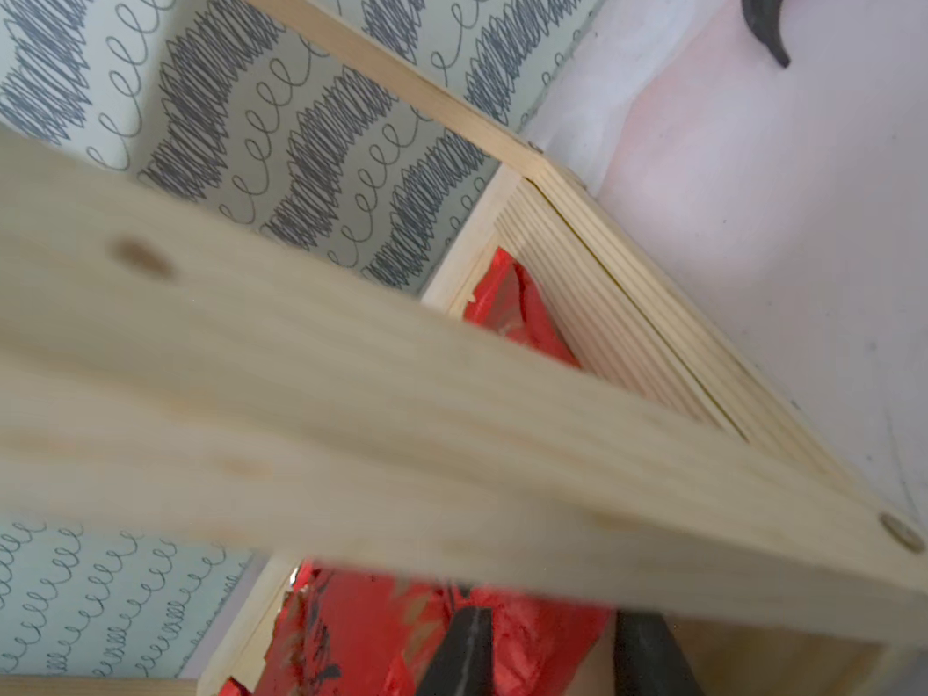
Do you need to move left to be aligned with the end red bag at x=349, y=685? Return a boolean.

true

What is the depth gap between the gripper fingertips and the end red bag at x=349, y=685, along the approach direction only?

1.9 cm

